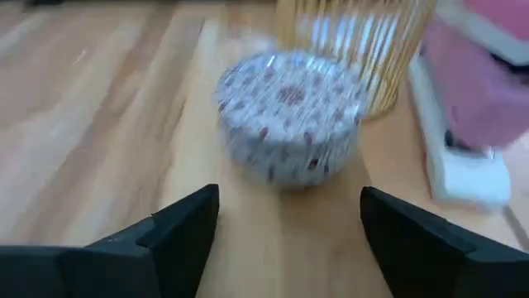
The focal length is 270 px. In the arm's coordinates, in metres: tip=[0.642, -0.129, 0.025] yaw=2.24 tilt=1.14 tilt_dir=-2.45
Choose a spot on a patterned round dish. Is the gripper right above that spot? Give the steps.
Patterned round dish: pixel (291, 94)
Where the gripper would land: (290, 217)
Error right in the image ≈ 0.001 m
Error up in the image ≈ 0.031 m
Image right, in the arm's axes = (cos(yaw), sin(yaw)) = (cos(2.24), sin(2.24)) = (-0.620, 0.784)
Image up, in the arm's axes = (-sin(yaw), cos(yaw)) = (-0.784, -0.620)
Move = error right × image right + error up × image up = 0.001 × (-0.620, 0.784) + 0.031 × (-0.784, -0.620) = (-0.025, -0.018) m
Goal = tip + move = (0.642, -0.129) + (-0.025, -0.018) = (0.617, -0.147) m
Length of the move = √((-0.025)² + (-0.018)²) = 0.031 m
Lined up (within 0.02 m)? 0.031 ≥ 0.02, so no
